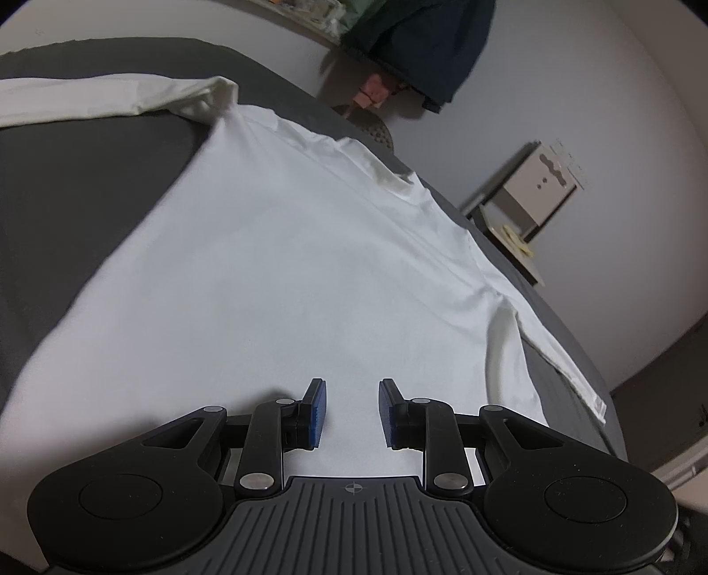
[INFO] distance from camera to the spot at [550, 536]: 3.8 centimetres
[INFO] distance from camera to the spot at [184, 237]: 17.0 centimetres
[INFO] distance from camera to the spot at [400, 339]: 24.1 centimetres
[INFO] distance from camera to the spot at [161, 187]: 18.5 centimetres
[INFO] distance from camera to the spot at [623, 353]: 211.6 centimetres
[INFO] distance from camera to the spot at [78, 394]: 8.9 centimetres
